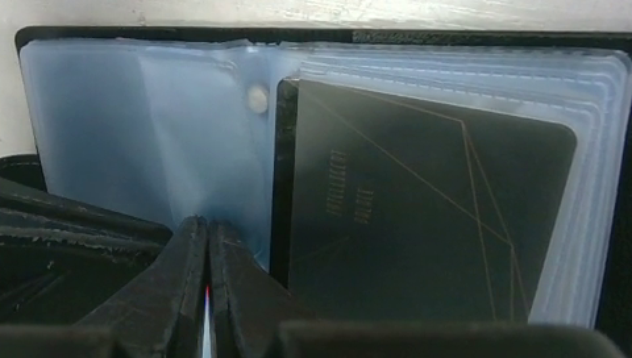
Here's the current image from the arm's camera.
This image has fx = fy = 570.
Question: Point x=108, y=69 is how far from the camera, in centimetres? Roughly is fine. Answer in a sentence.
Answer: Looking through the camera, point x=108, y=69 is about 14 cm away.

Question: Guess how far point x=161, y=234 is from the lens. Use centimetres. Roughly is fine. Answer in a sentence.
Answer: Measured from the camera, point x=161, y=234 is 15 cm away.

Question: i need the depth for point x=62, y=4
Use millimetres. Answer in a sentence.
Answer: The camera is separated from point x=62, y=4 by 146 mm.

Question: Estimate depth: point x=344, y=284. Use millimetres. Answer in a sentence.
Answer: Point x=344, y=284 appears at a camera distance of 133 mm.

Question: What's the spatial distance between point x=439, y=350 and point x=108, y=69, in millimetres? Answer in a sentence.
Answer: The distance from point x=439, y=350 to point x=108, y=69 is 126 mm.

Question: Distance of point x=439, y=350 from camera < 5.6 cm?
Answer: Yes

